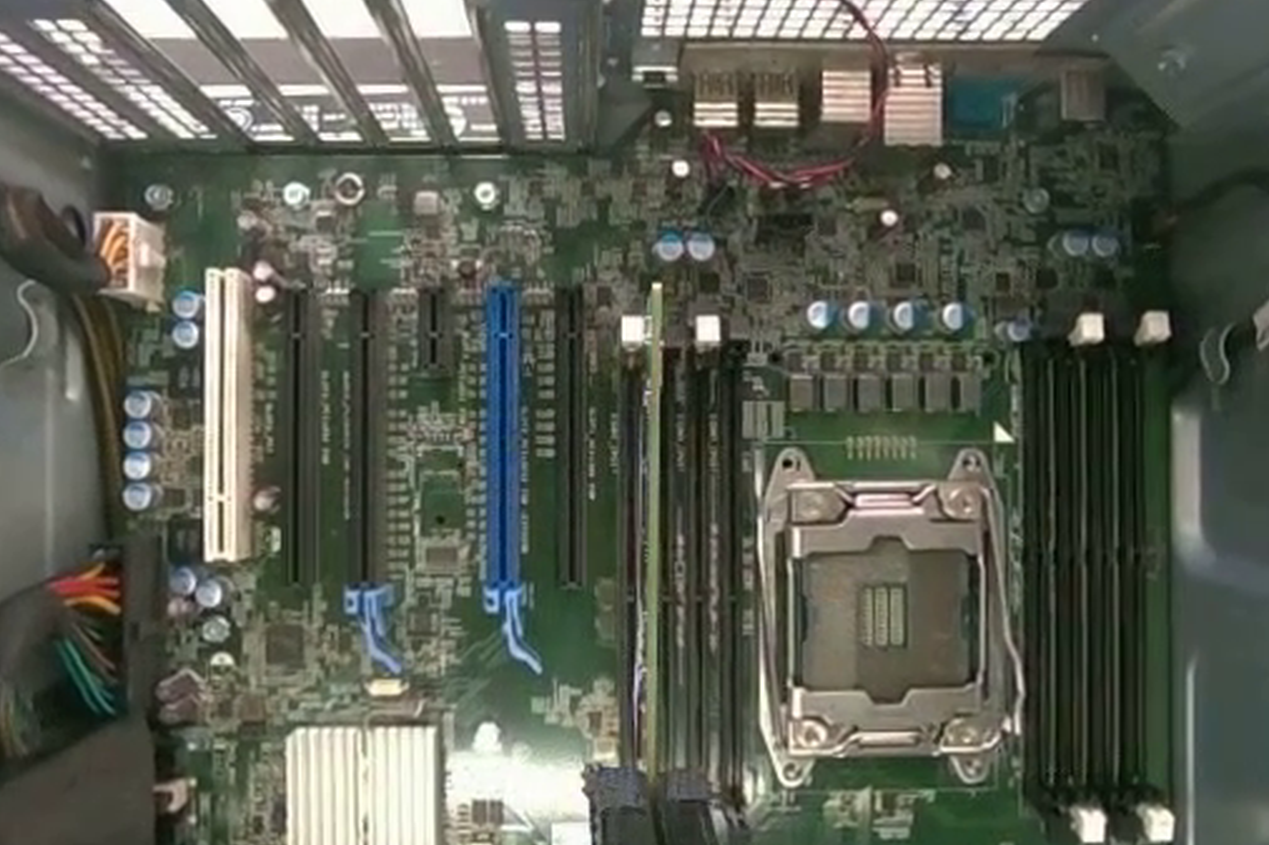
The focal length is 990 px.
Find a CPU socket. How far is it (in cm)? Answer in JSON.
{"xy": [889, 658], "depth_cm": 30.4}
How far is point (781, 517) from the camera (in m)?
0.304
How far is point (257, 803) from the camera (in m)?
0.302
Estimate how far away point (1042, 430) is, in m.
0.306
